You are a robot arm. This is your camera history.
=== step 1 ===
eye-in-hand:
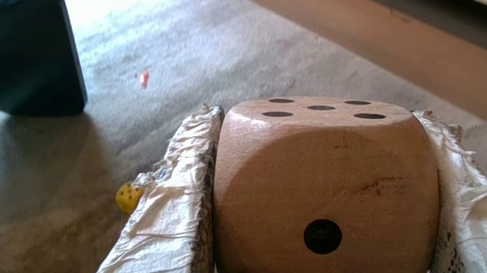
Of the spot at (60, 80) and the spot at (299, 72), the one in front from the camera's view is the spot at (60, 80).
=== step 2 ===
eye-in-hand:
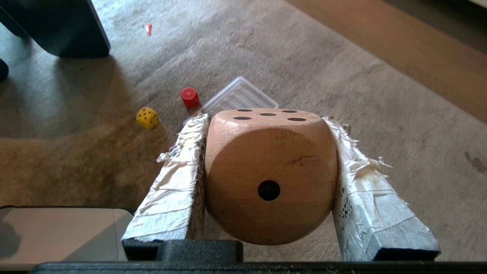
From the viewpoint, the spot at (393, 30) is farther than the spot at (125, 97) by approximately 15.0 cm.
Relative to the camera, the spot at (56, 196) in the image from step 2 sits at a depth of 72.3 cm.
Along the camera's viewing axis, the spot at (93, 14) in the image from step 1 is 154.6 cm out.
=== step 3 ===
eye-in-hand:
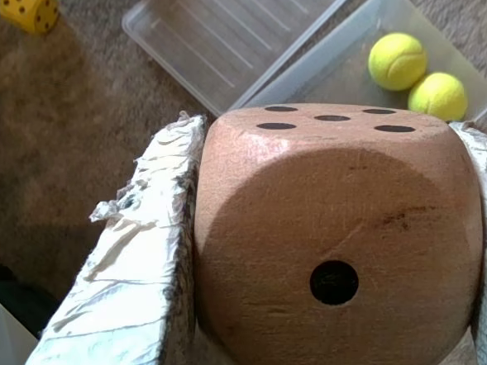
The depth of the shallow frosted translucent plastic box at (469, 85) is 59.3 cm.
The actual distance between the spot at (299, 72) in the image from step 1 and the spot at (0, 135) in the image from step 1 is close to 81.9 cm.
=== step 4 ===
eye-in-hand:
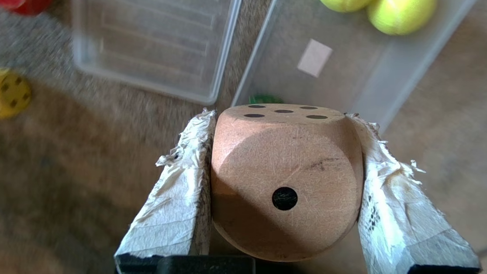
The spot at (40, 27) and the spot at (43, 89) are 9.0 cm apart.
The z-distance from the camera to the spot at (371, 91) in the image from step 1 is 115.6 cm.
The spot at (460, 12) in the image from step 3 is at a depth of 66.6 cm.
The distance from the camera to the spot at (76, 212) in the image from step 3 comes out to 67.4 cm.
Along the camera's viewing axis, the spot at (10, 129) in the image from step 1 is 113.2 cm out.
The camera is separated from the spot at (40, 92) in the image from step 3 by 69.5 cm.
